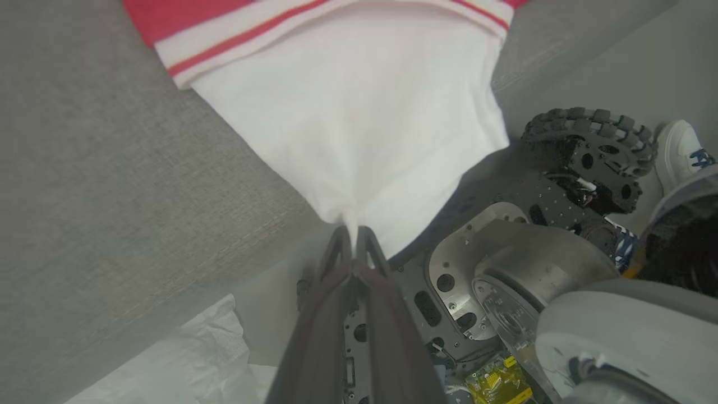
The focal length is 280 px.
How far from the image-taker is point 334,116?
4.74 inches

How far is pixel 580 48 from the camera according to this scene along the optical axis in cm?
19.3

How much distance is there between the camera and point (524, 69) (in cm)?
17.5

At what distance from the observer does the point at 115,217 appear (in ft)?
0.391

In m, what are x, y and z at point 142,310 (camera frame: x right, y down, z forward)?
(-0.106, 0.056, 0.132)

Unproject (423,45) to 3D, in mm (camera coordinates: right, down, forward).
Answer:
(30, -69, 126)

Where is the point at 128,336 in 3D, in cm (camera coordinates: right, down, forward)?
(-12.1, 7.4, 14.0)

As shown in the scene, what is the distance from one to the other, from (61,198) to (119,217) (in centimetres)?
2.3

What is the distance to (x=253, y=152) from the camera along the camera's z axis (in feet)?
0.432

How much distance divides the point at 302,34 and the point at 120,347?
187 mm

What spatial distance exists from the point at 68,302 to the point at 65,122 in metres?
0.081

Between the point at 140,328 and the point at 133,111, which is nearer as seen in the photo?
the point at 133,111

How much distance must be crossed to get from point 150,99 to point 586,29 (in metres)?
0.263

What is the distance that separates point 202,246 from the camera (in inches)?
5.24

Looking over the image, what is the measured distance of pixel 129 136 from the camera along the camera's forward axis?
115 millimetres

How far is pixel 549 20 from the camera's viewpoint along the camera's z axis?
6.57 inches

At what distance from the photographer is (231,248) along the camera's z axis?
0.461 feet

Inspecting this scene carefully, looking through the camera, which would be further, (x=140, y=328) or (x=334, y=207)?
(x=140, y=328)

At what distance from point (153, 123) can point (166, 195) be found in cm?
3.2

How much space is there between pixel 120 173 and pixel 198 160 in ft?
0.104
